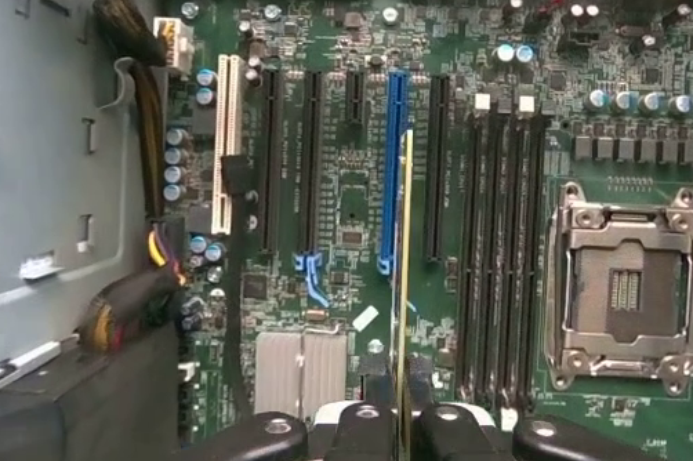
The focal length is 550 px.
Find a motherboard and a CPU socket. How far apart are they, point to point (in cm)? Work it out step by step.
Motherboard: pixel (490, 171), depth: about 26.4 cm
CPU socket: pixel (626, 262), depth: about 26.4 cm
Gap across the image: about 8.0 cm
Depth gap = 26.4 - 26.4 = 0.0 cm
Distance = sqrt(gap across the image^2 + depth gap^2) = sqrt(8.0^2 + 0.0^2) = 8.0 cm
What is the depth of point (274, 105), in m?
0.262
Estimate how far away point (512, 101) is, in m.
0.261
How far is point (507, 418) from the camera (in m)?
0.254
